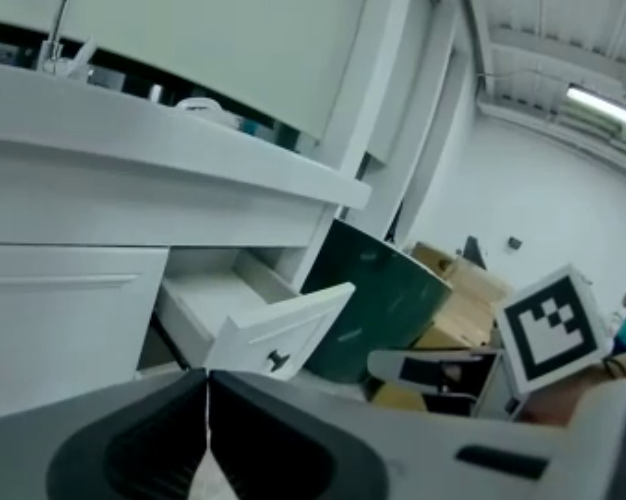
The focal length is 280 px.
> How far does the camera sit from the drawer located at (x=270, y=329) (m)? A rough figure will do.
About 0.31 m.
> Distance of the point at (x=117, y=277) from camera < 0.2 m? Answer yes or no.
No.
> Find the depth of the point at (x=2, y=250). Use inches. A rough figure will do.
About 5 in.
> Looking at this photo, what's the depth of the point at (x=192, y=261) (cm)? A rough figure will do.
About 50 cm.
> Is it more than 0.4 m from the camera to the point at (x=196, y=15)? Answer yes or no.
Yes.
